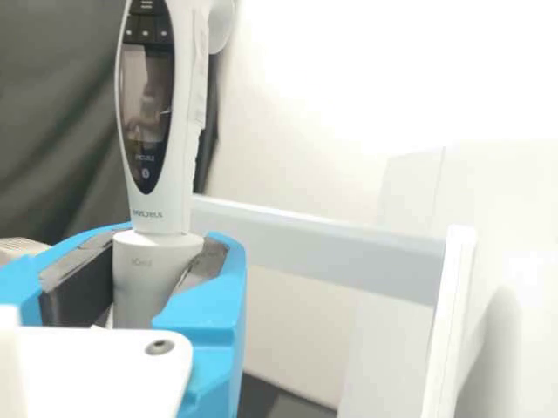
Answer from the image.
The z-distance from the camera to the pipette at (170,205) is 4.5 in.
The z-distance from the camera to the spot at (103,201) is 46.2 in.
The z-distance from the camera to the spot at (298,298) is 43.4 in.
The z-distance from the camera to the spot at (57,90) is 40.2 in.
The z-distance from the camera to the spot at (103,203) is 46.2 in.
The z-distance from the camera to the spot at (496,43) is 36.3 in.
